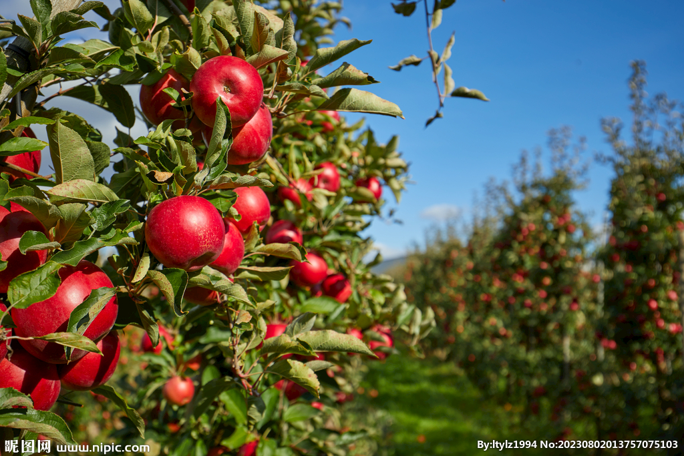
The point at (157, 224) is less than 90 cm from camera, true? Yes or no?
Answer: Yes
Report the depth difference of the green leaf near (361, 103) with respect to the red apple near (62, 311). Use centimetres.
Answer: 11.6 cm
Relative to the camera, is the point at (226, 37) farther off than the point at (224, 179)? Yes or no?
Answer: Yes
